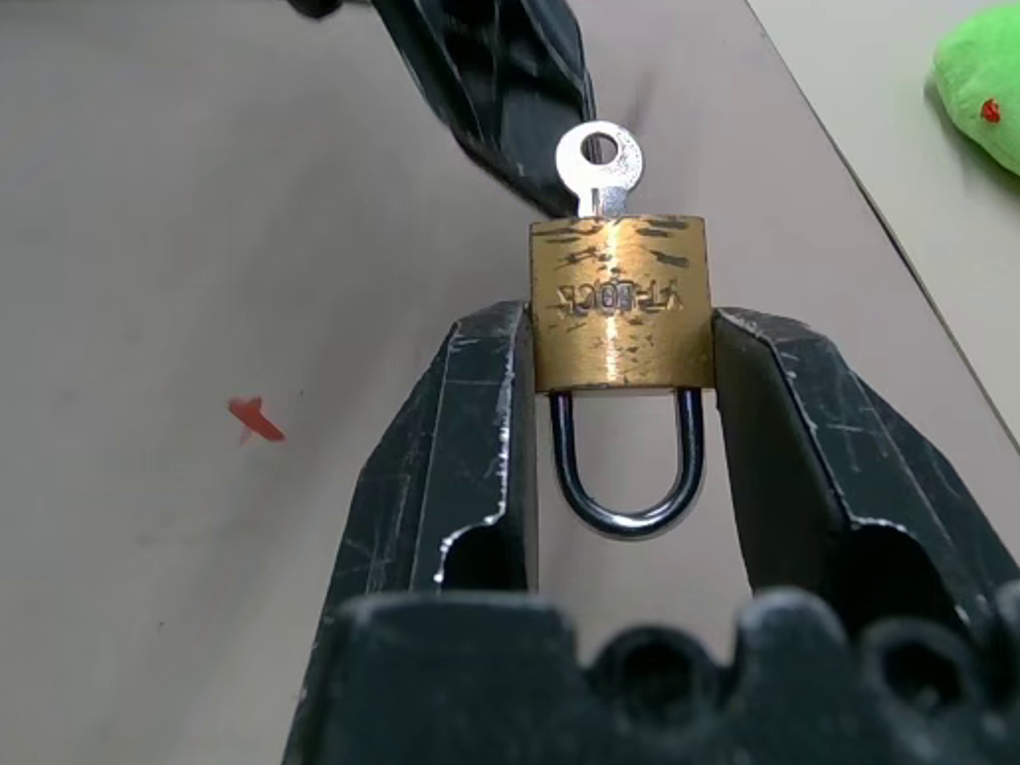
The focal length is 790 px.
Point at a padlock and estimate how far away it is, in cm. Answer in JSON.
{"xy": [622, 308], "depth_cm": 10.1}
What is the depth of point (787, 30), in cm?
33.1
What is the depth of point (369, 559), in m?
0.060
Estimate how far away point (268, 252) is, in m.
0.216
